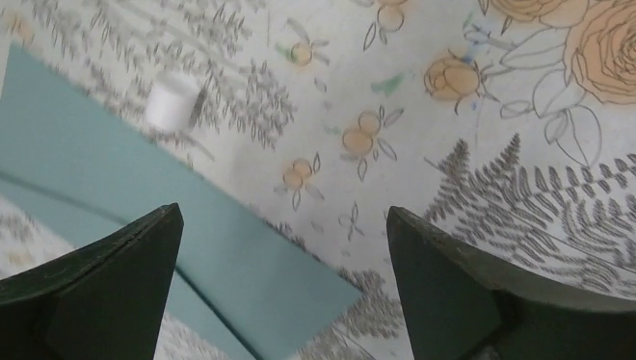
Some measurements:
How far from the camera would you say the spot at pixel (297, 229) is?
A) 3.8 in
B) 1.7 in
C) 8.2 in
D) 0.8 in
C)

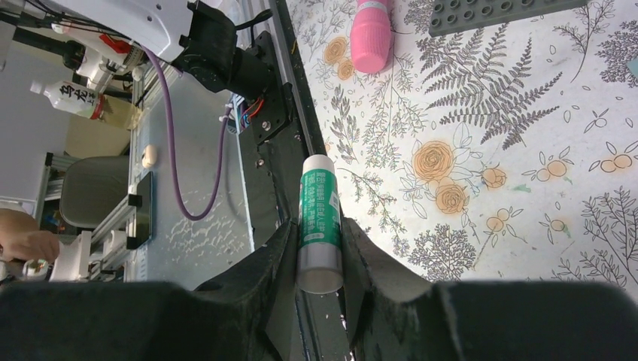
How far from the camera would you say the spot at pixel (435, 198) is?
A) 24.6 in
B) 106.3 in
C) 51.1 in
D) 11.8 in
D)

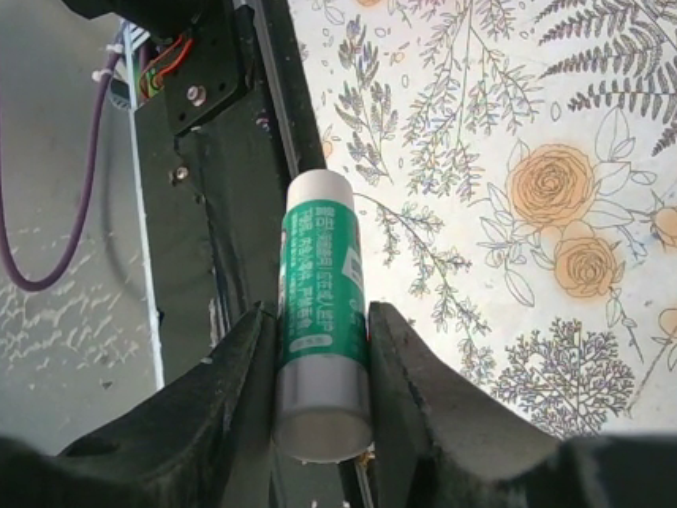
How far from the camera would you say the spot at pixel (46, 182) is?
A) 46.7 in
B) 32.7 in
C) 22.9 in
C)

